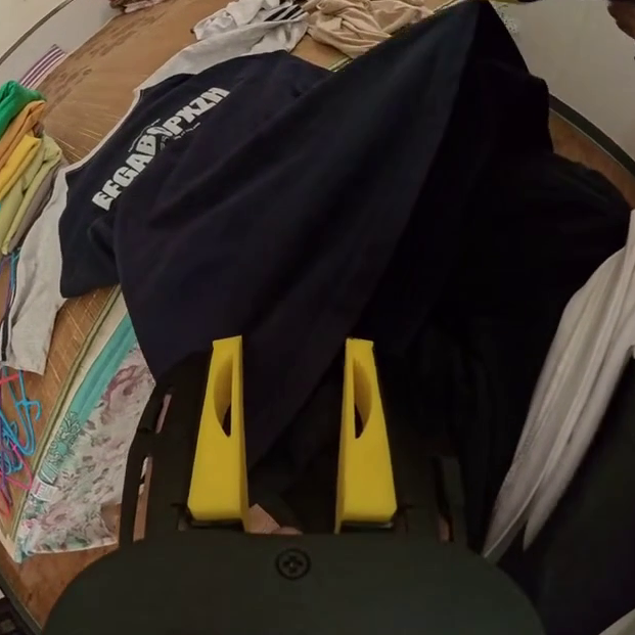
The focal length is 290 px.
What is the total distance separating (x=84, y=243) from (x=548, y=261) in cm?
49.2

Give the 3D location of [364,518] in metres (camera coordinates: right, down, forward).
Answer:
(0.012, 0.048, 0.058)

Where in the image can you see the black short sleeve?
[296,189]

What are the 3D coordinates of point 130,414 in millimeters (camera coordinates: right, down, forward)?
(-319, 161, 406)

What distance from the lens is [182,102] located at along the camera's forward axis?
390 millimetres

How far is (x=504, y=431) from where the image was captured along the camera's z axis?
0.125m

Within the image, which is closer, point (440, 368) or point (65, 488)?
point (440, 368)

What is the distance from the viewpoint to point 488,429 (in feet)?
0.425

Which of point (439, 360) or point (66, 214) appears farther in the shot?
point (66, 214)

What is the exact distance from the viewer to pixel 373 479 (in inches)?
2.61

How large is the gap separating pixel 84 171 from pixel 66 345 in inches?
13.54

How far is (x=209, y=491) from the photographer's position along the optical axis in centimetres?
6.0

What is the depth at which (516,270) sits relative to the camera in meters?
0.160

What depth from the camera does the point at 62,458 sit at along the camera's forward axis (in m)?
0.299

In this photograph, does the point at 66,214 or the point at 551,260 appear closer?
the point at 551,260

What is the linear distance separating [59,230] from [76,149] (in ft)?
0.931

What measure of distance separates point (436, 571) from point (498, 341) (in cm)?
14.5

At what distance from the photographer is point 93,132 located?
1.468 ft
